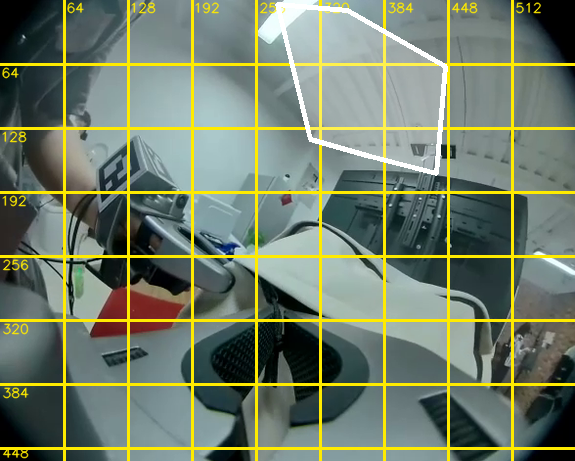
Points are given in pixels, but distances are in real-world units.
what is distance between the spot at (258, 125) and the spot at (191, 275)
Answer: 223.0 cm.
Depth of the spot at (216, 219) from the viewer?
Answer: 93.1 cm.
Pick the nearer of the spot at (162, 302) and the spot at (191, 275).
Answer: The spot at (191, 275).
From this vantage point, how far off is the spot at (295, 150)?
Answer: 217.4 cm.
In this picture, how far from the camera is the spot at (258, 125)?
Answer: 175.8 cm.
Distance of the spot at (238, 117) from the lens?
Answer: 158.2 cm.
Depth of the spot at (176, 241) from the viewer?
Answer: 11.0 cm.
